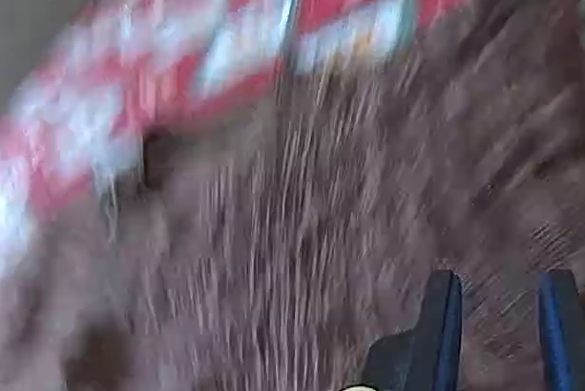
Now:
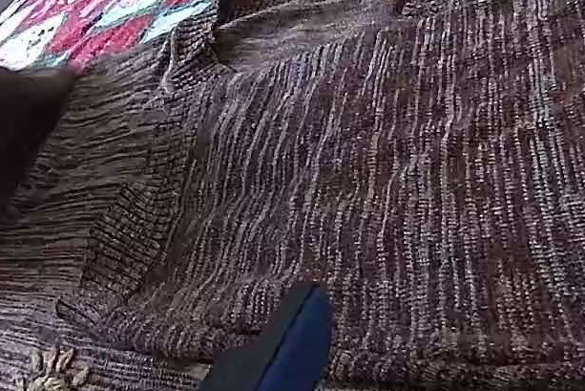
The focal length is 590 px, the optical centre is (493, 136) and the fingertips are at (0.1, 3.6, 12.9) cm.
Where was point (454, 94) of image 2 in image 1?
[310, 193]
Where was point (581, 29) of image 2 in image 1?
[408, 107]
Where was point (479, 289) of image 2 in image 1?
[322, 361]
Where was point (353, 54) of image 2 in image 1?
[243, 170]
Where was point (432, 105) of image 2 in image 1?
[295, 208]
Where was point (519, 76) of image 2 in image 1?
[358, 166]
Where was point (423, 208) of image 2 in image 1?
[284, 304]
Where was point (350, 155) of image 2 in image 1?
[238, 267]
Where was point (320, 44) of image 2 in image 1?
[220, 165]
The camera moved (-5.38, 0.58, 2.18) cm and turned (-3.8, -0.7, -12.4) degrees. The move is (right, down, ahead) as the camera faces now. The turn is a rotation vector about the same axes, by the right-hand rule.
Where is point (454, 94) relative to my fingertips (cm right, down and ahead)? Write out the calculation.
In image 1: (310, 193)
Lens distortion: small
Corrected for the turn = (310, 193) rotated by (3.8, 0.7, 12.4) degrees = (314, 114)
Disparity in x = 314 − 454 = -140 px
Pixels from centre = 314 − 493 = -179 px
Depth = (focal length × move right − pixels from centre × move ahead) / disparity = (590 × (-5.38) − (-179) × 2.18) / (-140) = (-3174.2 − (-390.22)) / (-140) = -2783.98 / (-140) = 19.9 cm
Right of the camera = (x − centre x) × depth / focal length = (454 − 493) × 19.9 / 590 = -1.3 cm
Down from the camera = (y − centre y) × depth / focal length = (94 − 136) × 19.9 / 590 = -1.4 cm
From the fingertips = (right, down, depth) − fingertips = (-1.3, -1.4, 19.9) − (0.1, 3.6, 12.9) = (-1.4, -5.0, 7.0) cm
Between the fingers? no
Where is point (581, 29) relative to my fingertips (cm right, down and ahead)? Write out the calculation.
In image 1: (408, 107)
Lens distortion: small
Corrected for the turn = (408, 107) rotated by (3.8, 0.7, 12.4) degrees = (427, 51)
Disparity in x = 427 − 581 = -154 px
Pixels from centre = 427 − 493 = -66 px
Depth = (focal length × move right − pixels from centre × move ahead) / disparity = (590 × (-5.38) − (-66) × 2.18) / (-154) = (-3174.2 − (-143.88)) / (-154) = -3030.32 / (-154) = 19.7 cm
Right of the camera = (x − centre x) × depth / focal length = (581 − 493) × 19.7 / 590 = 2.9 cm
Down from the camera = (y − centre y) × depth / focal length = (29 − 136) × 19.7 / 590 = -3.6 cm
From the fingertips = (right, down, depth) − fingertips = (2.9, -3.6, 19.7) − (0.1, 3.6, 12.9) = (2.8, -7.2, 6.8) cm
Between the fingers? no
